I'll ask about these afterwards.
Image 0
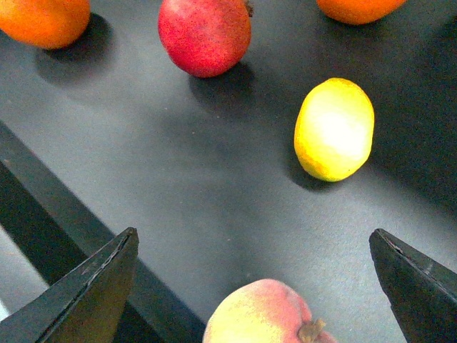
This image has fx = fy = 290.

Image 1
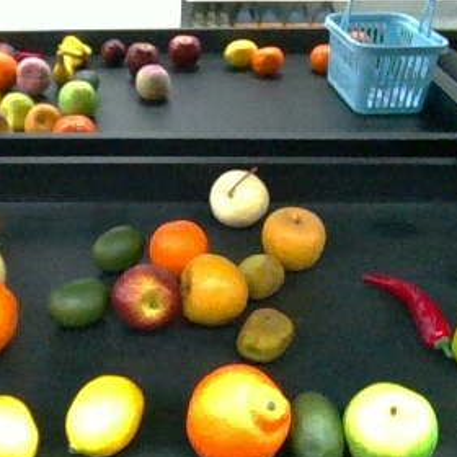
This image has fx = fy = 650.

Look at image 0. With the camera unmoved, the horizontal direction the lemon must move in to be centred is left.
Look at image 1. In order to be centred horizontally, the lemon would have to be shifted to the right.
